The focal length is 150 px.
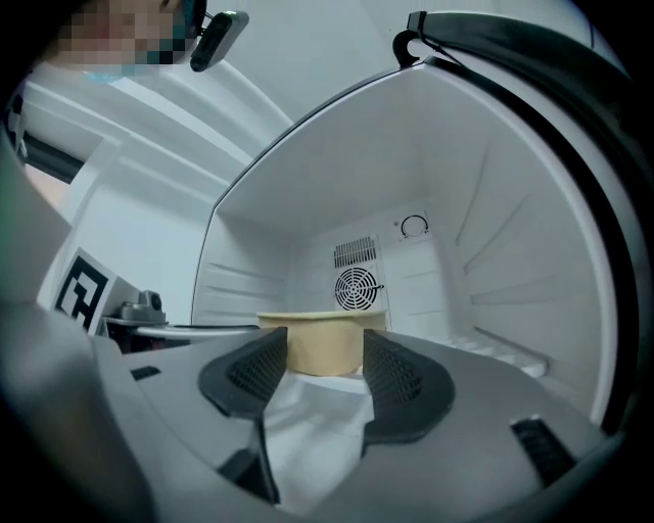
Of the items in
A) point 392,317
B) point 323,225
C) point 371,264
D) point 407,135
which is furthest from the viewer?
point 323,225

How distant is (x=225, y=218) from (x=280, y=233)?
0.401ft

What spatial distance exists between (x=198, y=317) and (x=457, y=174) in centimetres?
38.3

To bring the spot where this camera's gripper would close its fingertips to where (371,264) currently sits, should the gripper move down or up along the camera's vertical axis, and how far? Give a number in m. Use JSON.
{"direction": "up", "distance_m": 0.042}

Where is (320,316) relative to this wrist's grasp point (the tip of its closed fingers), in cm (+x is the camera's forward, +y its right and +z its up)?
(-0.4, 0.2, 1.3)

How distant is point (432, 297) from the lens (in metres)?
0.204

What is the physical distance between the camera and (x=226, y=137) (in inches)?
24.02

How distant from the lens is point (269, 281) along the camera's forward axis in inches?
12.89

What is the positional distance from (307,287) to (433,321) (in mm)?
255

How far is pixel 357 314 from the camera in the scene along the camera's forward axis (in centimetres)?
10.5

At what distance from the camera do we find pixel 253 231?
1.027 feet

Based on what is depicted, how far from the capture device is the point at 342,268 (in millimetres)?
305

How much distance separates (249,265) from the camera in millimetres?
297

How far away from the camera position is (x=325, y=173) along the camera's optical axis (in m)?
0.200

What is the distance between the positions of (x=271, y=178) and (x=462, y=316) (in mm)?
337

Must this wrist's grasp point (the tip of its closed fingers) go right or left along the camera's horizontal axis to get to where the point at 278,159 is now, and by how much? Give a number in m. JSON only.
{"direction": "left", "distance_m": 0.057}

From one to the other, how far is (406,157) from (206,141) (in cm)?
104.8

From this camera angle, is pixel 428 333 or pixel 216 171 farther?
pixel 216 171

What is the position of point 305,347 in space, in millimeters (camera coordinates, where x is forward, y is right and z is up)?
(100, -16, -64)

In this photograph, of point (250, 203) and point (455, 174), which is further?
point (250, 203)

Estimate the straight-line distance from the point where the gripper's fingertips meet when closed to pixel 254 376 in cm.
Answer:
5.5

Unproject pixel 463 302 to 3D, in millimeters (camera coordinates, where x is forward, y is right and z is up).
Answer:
(169, 189, -62)

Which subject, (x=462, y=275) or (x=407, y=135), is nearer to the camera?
(x=407, y=135)

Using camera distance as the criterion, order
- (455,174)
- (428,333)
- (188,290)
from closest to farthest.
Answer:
(455,174) < (428,333) < (188,290)

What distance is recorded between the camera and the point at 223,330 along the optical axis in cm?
10.2

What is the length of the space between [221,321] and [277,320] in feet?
0.623

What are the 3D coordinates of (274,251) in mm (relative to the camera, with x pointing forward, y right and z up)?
(354, -125, 15)
